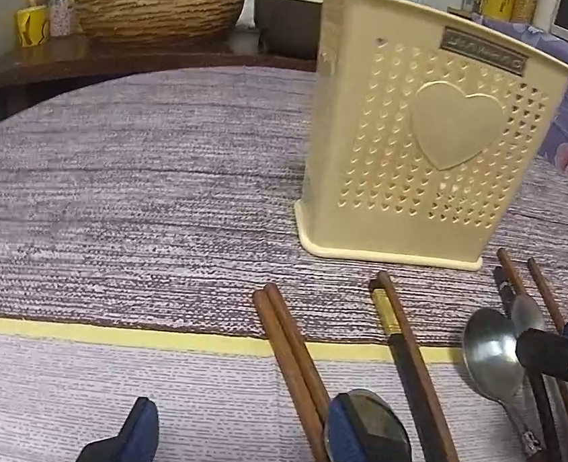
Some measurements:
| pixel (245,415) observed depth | 157 millimetres |
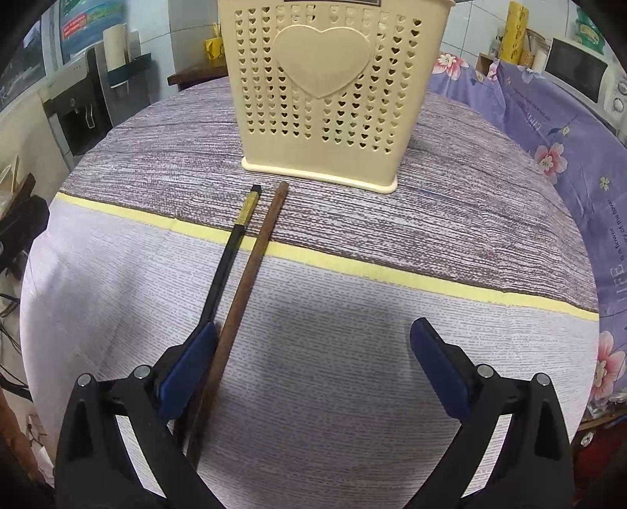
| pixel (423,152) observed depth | 228 millimetres |
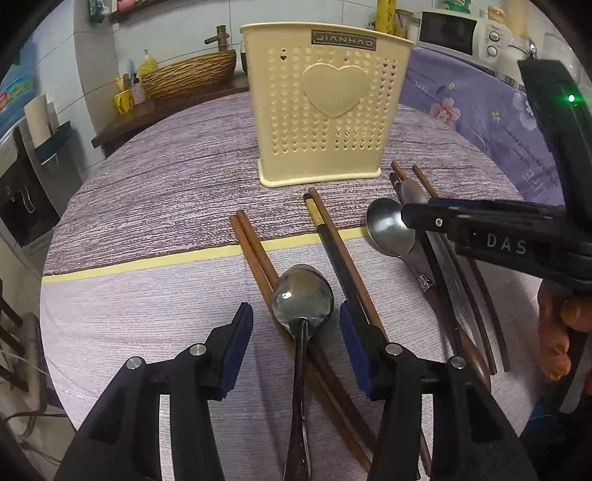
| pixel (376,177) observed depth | 231 millimetres |
